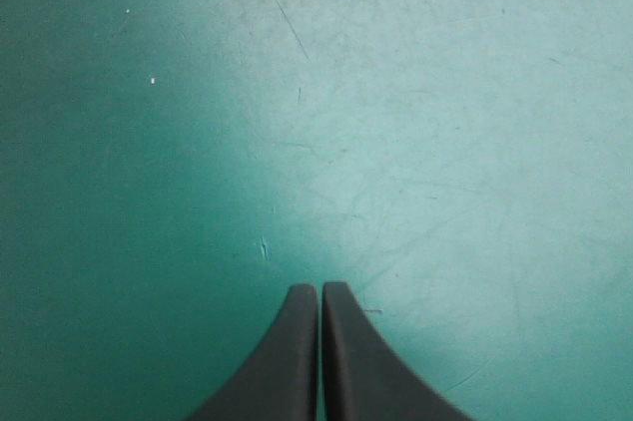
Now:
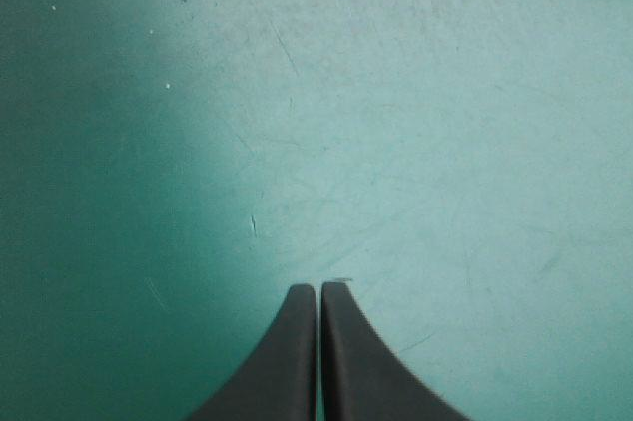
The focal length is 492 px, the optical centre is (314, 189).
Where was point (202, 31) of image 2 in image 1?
[187, 6]
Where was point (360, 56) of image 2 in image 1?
[383, 28]
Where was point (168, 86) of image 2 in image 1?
[152, 80]
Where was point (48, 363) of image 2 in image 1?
[42, 418]
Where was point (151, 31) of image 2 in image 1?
[125, 9]
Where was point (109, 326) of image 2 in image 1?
[106, 375]
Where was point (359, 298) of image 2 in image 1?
[389, 331]
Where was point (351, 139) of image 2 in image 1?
[375, 137]
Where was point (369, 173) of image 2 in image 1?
[397, 179]
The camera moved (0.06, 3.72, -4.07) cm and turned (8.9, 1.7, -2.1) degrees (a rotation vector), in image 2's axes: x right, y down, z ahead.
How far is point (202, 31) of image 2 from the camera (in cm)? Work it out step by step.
Match in image 1: (187, 6)
Lens distortion: small
Without the rotation = (187, 6) rotated by (-8.9, -1.7, 2.1) degrees = (183, 83)
Parallax in y = 83 - 31 = 52 px
Pixels from centre = 83 - 189 = -106 px
Depth = (focal length * move down - pixels from centre * move ahead) / parallax = (492 * 3.72 - (-106) * (-4.07)) / 52 = (1830.24 - 431.42) / 52 = 1398.82 / 52 = 26.9 cm
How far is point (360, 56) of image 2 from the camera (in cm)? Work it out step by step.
Match in image 1: (383, 28)
Lens distortion: small
Without the rotation = (383, 28) rotated by (-8.9, -1.7, 2.1) degrees = (370, 112)
Parallax in y = 112 - 56 = 56 px
Pixels from centre = 112 - 189 = -77 px
Depth = (focal length * move down - pixels from centre * move ahead) / parallax = (492 * 3.72 - (-77) * (-4.07)) / 56 = (1830.24 - 313.39) / 56 = 1516.85 / 56 = 27.1 cm
